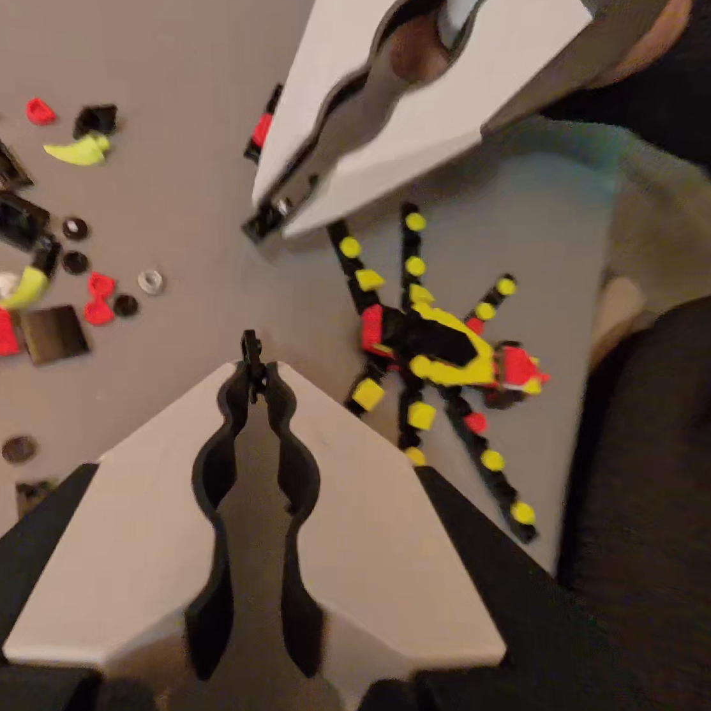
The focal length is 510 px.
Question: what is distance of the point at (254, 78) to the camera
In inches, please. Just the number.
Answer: 9.4

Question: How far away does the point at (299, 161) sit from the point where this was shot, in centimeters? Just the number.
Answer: 16.9

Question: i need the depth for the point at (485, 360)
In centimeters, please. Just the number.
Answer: 22.4

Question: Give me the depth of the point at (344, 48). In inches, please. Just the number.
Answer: 6.4

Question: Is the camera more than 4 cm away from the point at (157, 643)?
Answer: Yes.

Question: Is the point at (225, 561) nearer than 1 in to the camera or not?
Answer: No.

